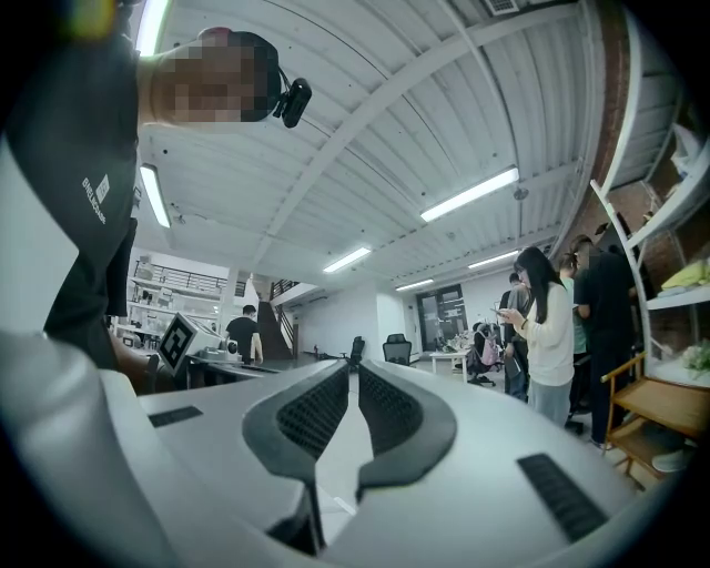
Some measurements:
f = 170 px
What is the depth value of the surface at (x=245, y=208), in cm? 209.5 cm
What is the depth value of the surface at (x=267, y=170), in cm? 159.4 cm
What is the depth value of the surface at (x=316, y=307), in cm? 609.3 cm
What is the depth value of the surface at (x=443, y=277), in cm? 456.0 cm
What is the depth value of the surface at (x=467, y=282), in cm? 470.1 cm
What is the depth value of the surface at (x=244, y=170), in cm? 152.1 cm
